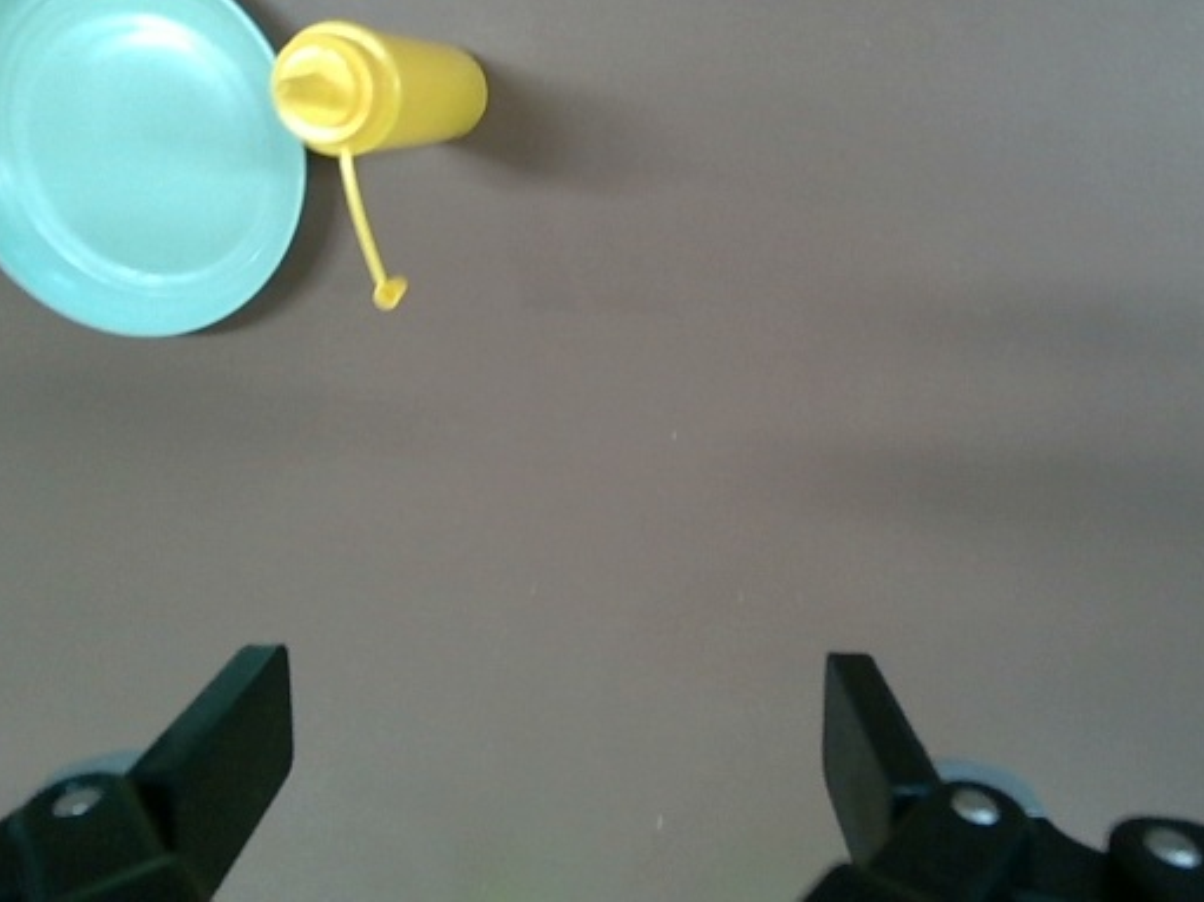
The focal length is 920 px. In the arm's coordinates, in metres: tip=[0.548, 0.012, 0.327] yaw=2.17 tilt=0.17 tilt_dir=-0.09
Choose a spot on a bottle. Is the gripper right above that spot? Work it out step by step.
Bottle: pixel (380, 90)
Spot straight below the gripper: (664, 306)
Error right in the image ~ -0.095 m
Error up in the image ~ 0.107 m
Image right, in the arm's axes = (cos(yaw), sin(yaw)) = (cos(2.17), sin(2.17)) = (-0.564, 0.826)
Image up, in the arm's axes = (-sin(yaw), cos(yaw)) = (-0.826, -0.564)
Move = error right * image right + error up * image up = -0.095 * (-0.564, 0.826) + 0.107 * (-0.826, -0.564) = (-0.035, -0.139) m
Target = tip + move = (0.548, 0.012) + (-0.035, -0.139) = (0.513, -0.127) m
Length of the move = sqrt((-0.035)**2 + (-0.139)**2) = 0.143 m
Lined up (within 0.02 m)? 0.143 >= 0.02, so no
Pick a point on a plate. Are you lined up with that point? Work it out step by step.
Plate: pixel (114, 135)
Spot straight below the gripper: (664, 306)
Error right in the image ~ -0.293 m
Error up in the image ~ 0.092 m
Image right, in the arm's axes = (cos(yaw), sin(yaw)) = (cos(2.17), sin(2.17)) = (-0.564, 0.826)
Image up, in the arm's axes = (-sin(yaw), cos(yaw)) = (-0.826, -0.564)
Move = error right * image right + error up * image up = -0.293 * (-0.564, 0.826) + 0.092 * (-0.826, -0.564) = (0.089, -0.294) m
Target = tip + move = (0.548, 0.012) + (0.089, -0.294) = (0.637, -0.282) m
Length of the move = sqrt(0.089**2 + (-0.294)**2) = 0.307 m
Lined up (within 0.02 m)? 0.307 >= 0.02, so no
